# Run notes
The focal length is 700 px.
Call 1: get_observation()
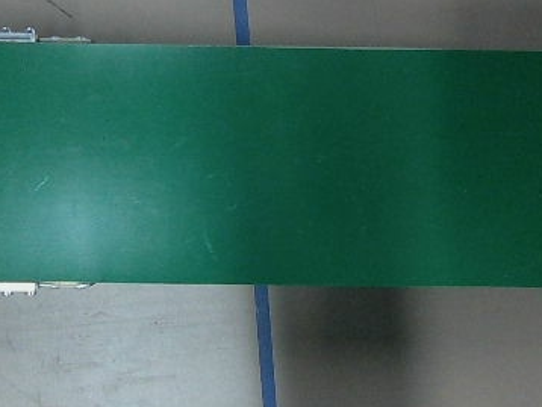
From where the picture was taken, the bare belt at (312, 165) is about 45 cm away.
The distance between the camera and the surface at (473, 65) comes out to 45 cm.
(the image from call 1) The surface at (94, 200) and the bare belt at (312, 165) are 14 cm apart.
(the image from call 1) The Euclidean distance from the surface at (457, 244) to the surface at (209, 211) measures 16 cm.
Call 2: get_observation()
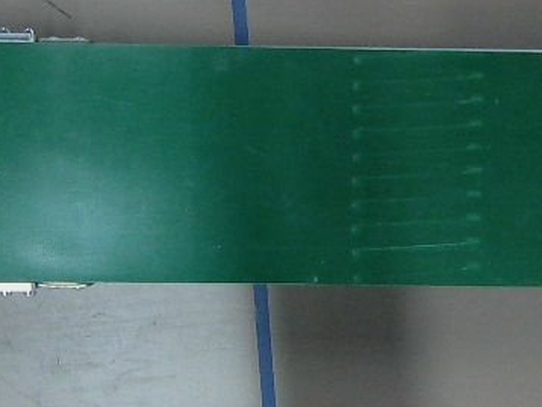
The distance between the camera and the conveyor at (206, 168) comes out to 44 cm.
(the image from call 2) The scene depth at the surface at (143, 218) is 44 cm.
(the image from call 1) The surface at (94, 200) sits 44 cm from the camera.
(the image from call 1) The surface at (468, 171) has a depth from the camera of 45 cm.
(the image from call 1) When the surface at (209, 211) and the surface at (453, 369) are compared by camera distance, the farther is the surface at (453, 369).
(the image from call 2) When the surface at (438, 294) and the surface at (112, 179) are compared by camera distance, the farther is the surface at (438, 294).
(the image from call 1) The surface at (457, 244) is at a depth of 45 cm.
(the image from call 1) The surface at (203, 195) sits 44 cm from the camera.
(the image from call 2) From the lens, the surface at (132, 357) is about 51 cm away.
